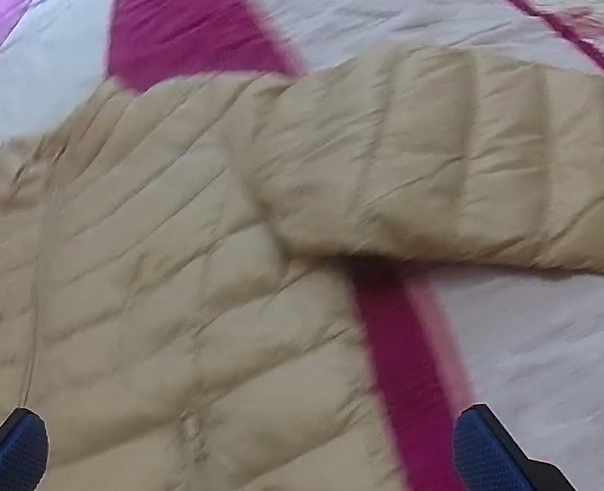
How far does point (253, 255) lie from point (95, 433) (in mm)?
135

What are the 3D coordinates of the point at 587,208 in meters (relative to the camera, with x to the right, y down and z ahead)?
(0.153, -0.022, 0.232)

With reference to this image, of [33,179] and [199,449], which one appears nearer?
[199,449]

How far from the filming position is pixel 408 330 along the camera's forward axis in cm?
24.7

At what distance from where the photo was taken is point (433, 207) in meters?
0.247

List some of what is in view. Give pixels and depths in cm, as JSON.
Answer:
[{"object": "jacket", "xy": [132, 393], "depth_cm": 25.0}]

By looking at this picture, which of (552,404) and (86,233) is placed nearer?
(552,404)

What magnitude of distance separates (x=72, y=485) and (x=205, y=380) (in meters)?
0.096

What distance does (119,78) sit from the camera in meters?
0.505

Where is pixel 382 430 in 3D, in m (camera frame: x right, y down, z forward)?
(0.036, 0.079, 0.201)

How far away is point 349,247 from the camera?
0.248 m

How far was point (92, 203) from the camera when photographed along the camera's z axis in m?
0.370

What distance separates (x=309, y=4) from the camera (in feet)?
1.504

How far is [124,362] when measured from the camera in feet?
0.872

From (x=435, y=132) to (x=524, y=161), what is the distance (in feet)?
0.175

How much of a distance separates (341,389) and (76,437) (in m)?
0.151

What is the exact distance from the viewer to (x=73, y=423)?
0.247 metres

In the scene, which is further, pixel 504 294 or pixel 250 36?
pixel 250 36
